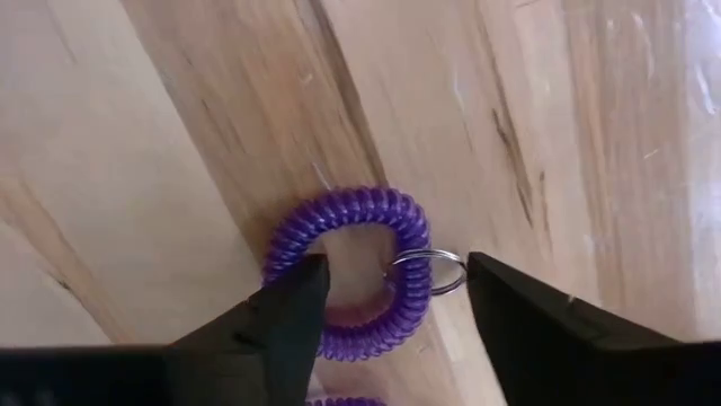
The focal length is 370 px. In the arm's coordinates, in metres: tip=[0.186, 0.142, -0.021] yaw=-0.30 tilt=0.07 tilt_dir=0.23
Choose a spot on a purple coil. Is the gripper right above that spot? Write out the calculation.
Purple coil: pixel (349, 206)
Spot straight below the gripper: (402, 267)
Gap right in the picture ≈ -0.016 m
Gap up in the picture ≈ 0.020 m
Picture right, in the arm's axes = (cos(yaw), sin(yaw)) = (cos(-0.30), sin(-0.30)) = (0.955, -0.296)
Picture up, in the arm's axes = (-sin(yaw), cos(yaw)) = (0.296, 0.955)
Move = gap right × picture right + gap up × picture up = -0.016 × (0.955, -0.296) + 0.020 × (0.296, 0.955) = (-0.009, 0.024) m
Target = tip + move = (0.186, 0.142) + (-0.009, 0.024) = (0.177, 0.166) m
Length of the move = √((-0.009)² + 0.024²) = 0.026 m
Lined up (within 0.02 m)? 0.026 ≥ 0.02, so no
